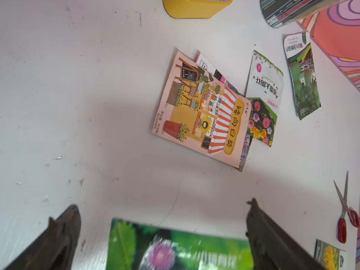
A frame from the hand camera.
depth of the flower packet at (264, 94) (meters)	0.376
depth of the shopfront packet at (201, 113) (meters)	0.294
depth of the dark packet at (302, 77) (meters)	0.441
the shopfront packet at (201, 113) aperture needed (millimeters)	113
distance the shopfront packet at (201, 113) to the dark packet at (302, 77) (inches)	12.1
